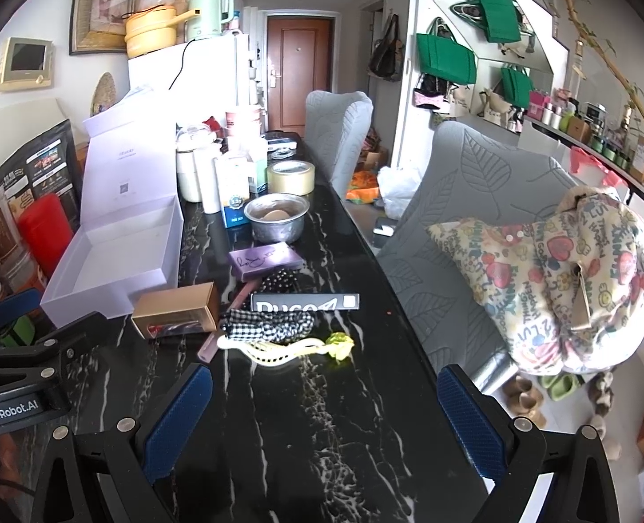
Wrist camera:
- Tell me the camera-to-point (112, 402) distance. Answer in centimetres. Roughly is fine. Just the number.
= 20
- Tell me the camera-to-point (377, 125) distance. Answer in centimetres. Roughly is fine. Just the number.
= 232
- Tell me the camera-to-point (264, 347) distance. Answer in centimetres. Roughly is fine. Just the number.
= 26
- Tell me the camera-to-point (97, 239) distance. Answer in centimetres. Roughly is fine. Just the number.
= 42
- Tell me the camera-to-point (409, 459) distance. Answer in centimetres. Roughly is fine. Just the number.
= 19
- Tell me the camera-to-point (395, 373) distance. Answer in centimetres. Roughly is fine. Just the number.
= 26
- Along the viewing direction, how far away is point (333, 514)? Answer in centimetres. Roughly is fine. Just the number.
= 15
